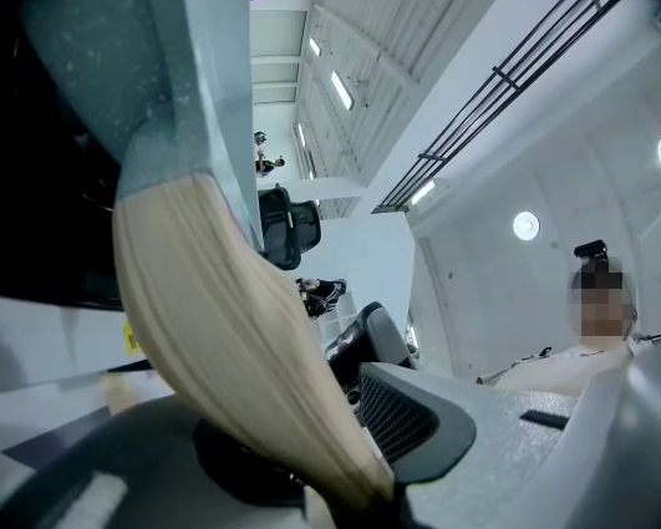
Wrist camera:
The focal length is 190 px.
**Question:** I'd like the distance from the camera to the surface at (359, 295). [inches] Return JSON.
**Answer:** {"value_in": 129.2}

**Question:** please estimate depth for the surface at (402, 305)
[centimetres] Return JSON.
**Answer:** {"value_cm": 345.8}

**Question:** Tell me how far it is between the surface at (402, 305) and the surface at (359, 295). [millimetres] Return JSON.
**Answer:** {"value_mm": 950}

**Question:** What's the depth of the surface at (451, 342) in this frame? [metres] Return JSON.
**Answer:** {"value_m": 4.130}

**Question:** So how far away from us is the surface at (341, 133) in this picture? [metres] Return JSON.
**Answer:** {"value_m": 3.152}

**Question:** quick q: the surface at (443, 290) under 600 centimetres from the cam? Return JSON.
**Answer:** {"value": true}

